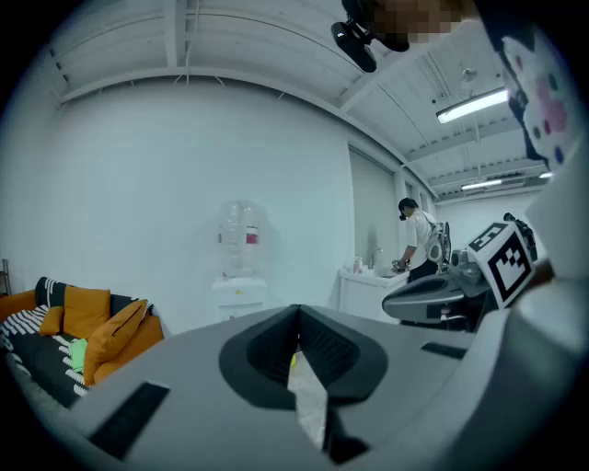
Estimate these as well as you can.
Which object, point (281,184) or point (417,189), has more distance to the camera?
Point (417,189)
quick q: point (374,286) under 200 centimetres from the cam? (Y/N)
Y
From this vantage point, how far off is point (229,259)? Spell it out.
Seventy-two centimetres
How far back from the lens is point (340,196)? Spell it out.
One hundred forty-six centimetres
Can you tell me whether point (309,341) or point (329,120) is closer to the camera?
Point (309,341)
